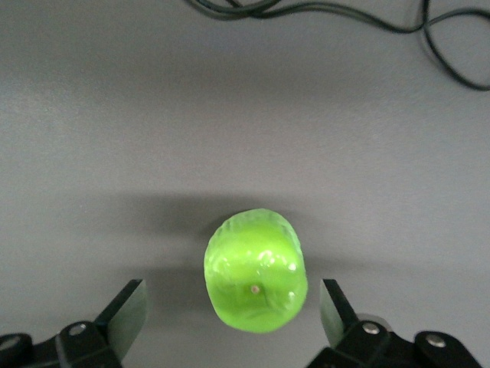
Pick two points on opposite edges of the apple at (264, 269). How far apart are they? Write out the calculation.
Physical span ≈ 5.6 cm
Edge pixels: (205, 281), (304, 262)
Apparent span = √((304 − 205)² + (281 − 262)²) = 101 px
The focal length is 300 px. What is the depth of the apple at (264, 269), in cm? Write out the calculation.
Depth = focal length × physical span ÷ apparent span = 300 × 5.6 ÷ 101 = 16.6 cm
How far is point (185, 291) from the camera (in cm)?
23.0
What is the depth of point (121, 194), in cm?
22.7
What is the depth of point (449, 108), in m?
0.211
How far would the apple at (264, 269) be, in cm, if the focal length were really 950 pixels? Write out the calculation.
Depth = focal length × physical span ÷ apparent span = 950 × 5.6 ÷ 101 = 52.7 cm
